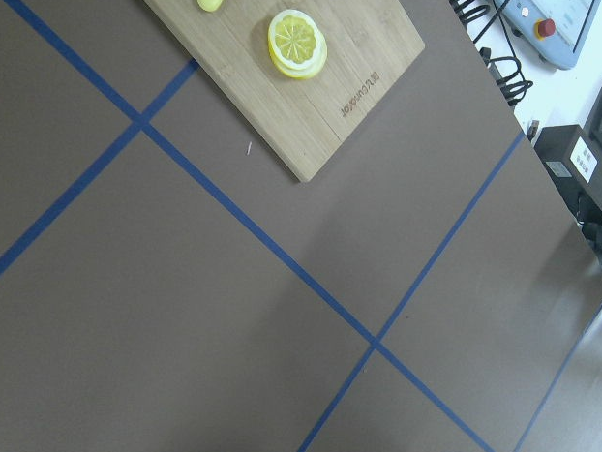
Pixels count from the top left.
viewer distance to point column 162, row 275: 45.1 cm
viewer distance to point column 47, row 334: 40.7 cm
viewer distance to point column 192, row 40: 42.8 cm
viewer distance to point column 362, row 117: 53.2 cm
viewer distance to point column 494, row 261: 69.4 cm
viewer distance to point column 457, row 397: 68.5 cm
